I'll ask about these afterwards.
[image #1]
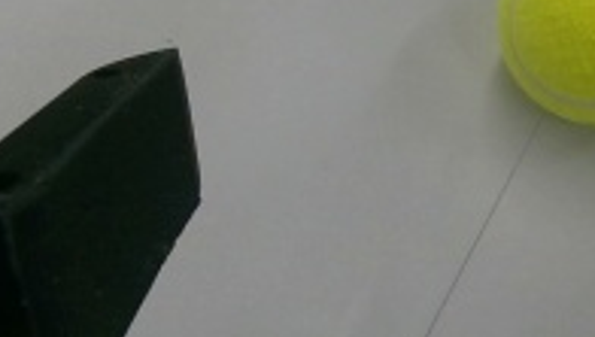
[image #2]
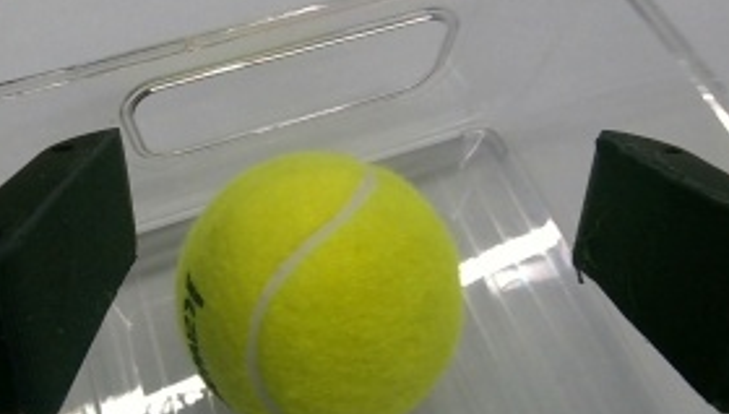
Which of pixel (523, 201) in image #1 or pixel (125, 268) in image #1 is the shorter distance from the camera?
pixel (125, 268) in image #1

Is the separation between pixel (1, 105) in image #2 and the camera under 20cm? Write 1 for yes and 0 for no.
1

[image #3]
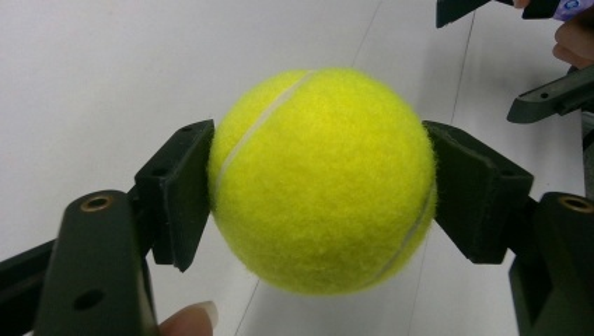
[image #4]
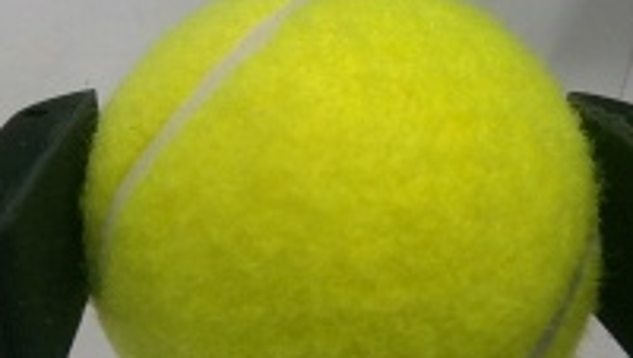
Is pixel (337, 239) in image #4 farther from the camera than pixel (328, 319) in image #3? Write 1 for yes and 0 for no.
0

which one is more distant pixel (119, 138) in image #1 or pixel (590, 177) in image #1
pixel (590, 177) in image #1

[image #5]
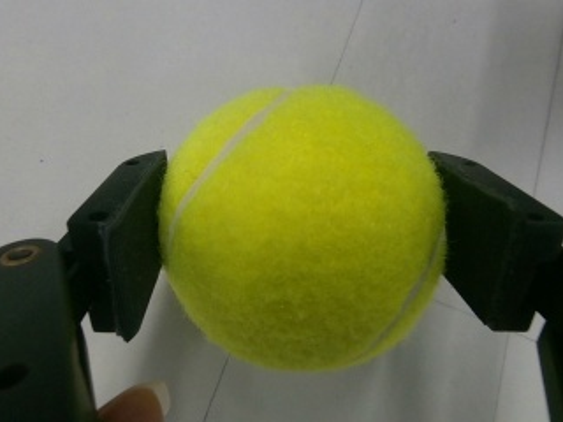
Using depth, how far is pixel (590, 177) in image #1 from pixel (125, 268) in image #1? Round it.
about 17cm

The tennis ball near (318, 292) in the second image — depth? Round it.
about 11cm

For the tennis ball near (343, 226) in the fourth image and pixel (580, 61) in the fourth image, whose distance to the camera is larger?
pixel (580, 61) in the fourth image

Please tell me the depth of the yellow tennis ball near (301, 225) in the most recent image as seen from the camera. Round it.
about 7cm

